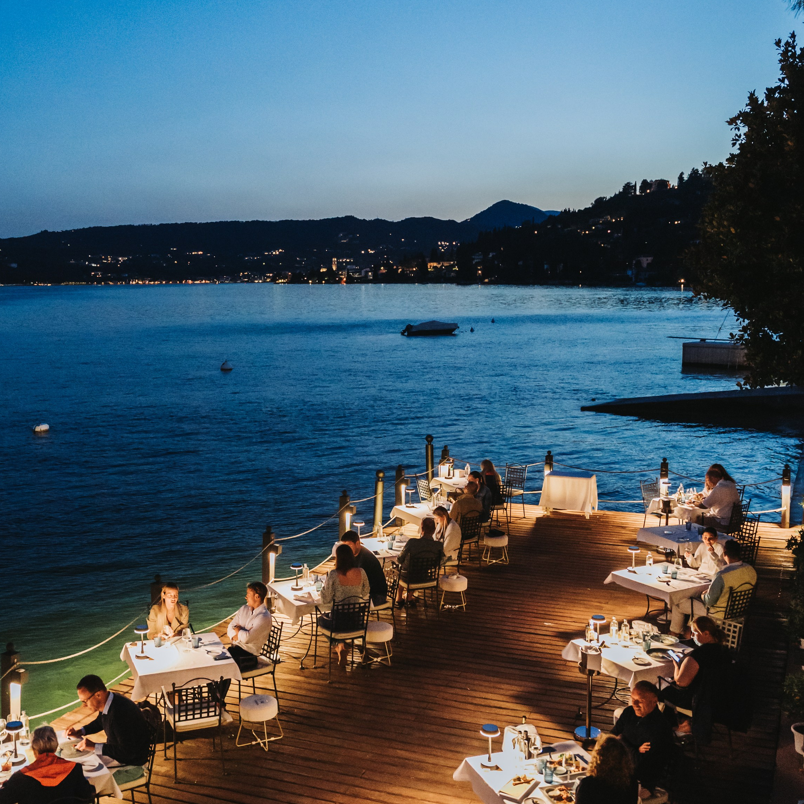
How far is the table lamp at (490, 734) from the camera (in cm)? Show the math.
Edges: (498, 726), (487, 763)
Real span ≈ 28.5 cm
Span in the image = √((498 − 487)² + (763 − 726)²) = 39 px
Focal length ≈ 950 px
Distance from the camera = focal length × real span ÷ span in the image = 950 × 28.5 ÷ 39 = 694.2 cm
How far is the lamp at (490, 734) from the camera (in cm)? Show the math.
Edges: (498, 726), (488, 764)
Real span ≈ 28.6 cm
Span in the image = √((498 − 488)² + (764 − 726)²) = 39 px
Distance from the camera = focal length × real span ÷ span in the image = 950 × 28.6 ÷ 39 = 696.7 cm
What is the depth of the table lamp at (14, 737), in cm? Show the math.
Edges: (13, 719), (20, 765)
Real span ≈ 31.4 cm
Span in the image = √((20 − 13)² + (765 − 719)²) = 47 px
Distance from the camera = focal length × real span ÷ span in the image = 950 × 31.4 ÷ 47 = 634.7 cm
